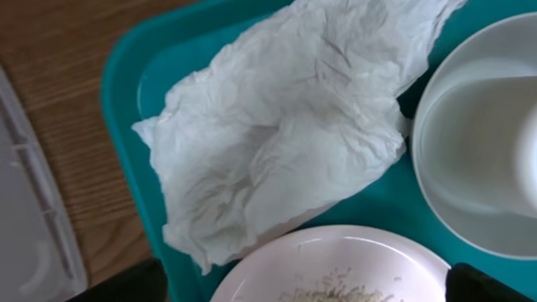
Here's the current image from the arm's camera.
lateral move to align with the white napkin at pixel (273, 136) (cm; use signs: + is right): -1.7
wrist-cam vertical offset from the gripper's centerline to the white cup at pixel (520, 130) (cm; count down as positive): -3.3
offset from gripper axis to the teal tray at pixel (168, 47) (cm; positive means right and down): [-8.9, -5.2]
the white cup at pixel (520, 130) distance along gripper axis (cm): 3.7
lateral move to align with the white cup at pixel (520, 130) (cm; positive means right): +7.9
the white napkin at pixel (273, 136) ahead of fingertips along the gripper's pointing direction (cm): 8.4
